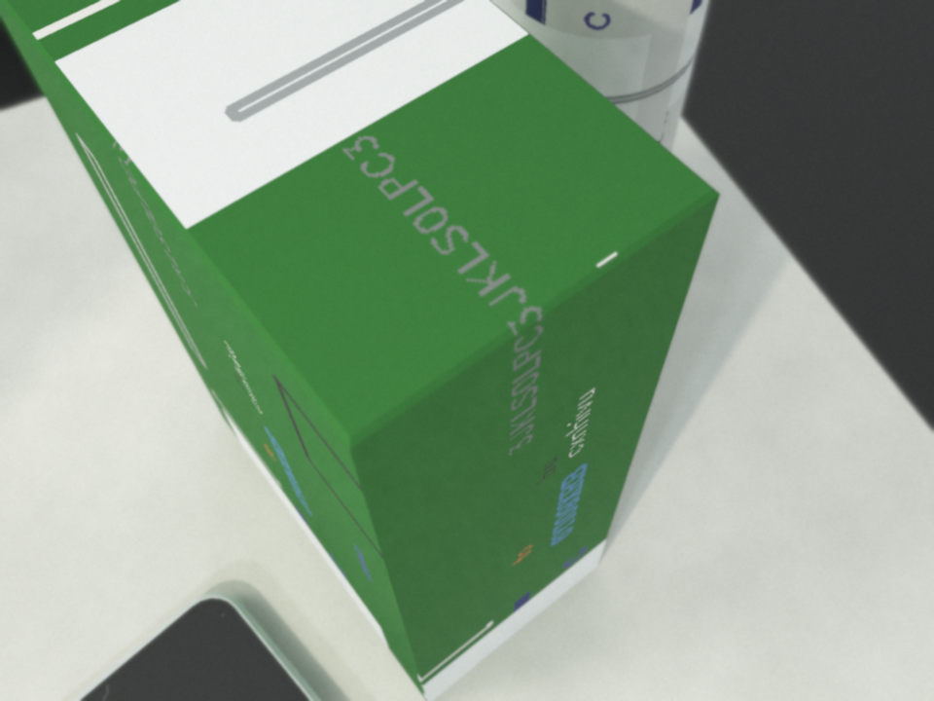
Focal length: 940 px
- Please tell me the depth of the spot at pixel (260, 646) as seen from the camera. Measure in meters. Roughly is fine.
= 0.24
- From where the camera sits, does the spot at pixel (166, 74) lie nearer than the spot at pixel (559, 549)? Return a boolean.
= true
- Which object, the spot at pixel (9, 389) or the spot at pixel (504, 597), has more distance to the camera?
= spot at pixel (9, 389)
- is the spot at pixel (83, 419) nearer to camera compared to the spot at pixel (586, 111)
Return a boolean.
= false
- How much distance lies between the spot at pixel (504, 597) and the spot at pixel (9, 389), point to point in meters? Roughly is fine.
= 0.18
